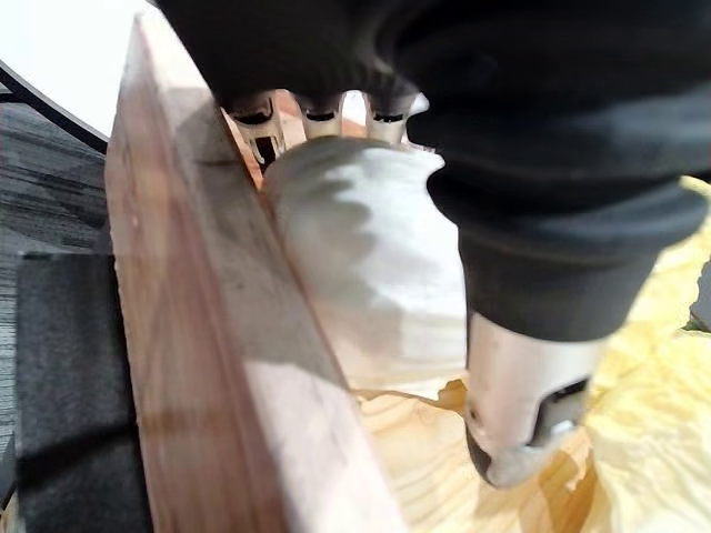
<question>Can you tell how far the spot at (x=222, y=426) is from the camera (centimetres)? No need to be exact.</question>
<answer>approximately 8cm</answer>
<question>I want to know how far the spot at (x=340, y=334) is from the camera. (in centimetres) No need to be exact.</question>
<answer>approximately 9cm</answer>
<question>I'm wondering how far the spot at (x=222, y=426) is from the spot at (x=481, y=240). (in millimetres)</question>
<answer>approximately 71mm</answer>
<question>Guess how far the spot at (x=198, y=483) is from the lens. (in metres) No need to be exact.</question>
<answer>approximately 0.09m</answer>
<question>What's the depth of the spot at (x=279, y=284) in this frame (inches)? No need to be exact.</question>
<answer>approximately 3in</answer>
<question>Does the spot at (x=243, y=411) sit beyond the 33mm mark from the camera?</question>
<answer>yes</answer>
